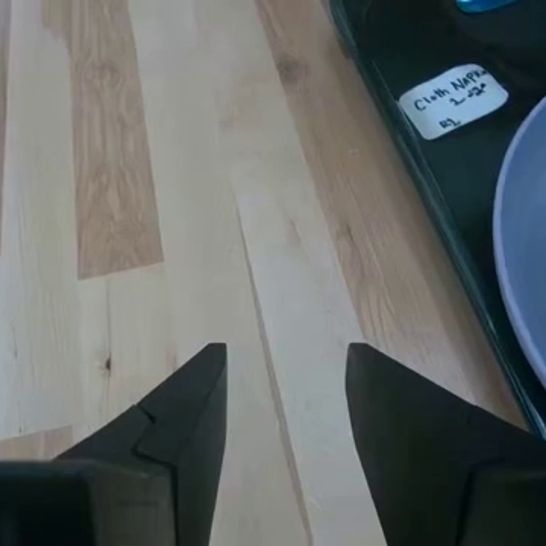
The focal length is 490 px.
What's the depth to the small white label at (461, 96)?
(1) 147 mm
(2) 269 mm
(2)
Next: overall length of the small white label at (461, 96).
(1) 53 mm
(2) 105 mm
(1)
